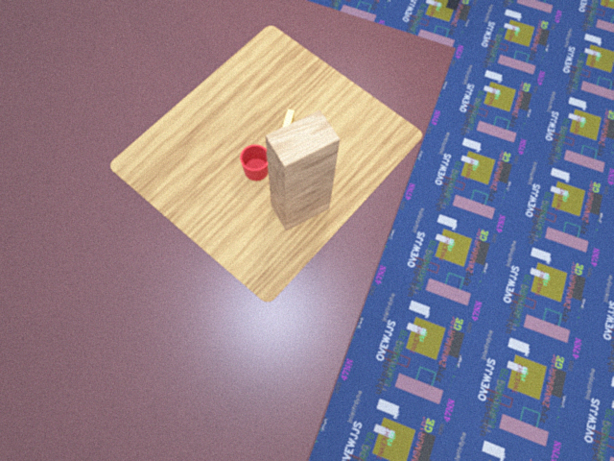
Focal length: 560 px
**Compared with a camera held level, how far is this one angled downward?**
68 degrees

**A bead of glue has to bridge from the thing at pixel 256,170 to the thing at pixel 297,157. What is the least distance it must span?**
41 millimeters

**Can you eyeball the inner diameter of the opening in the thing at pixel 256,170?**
38 millimeters

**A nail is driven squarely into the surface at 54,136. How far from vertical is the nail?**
0 degrees

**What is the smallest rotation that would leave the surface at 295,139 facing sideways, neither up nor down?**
90 degrees

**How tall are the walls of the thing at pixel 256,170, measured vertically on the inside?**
33 millimeters

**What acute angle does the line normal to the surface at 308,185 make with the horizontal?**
0 degrees

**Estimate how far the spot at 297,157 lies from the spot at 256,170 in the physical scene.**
177 millimeters

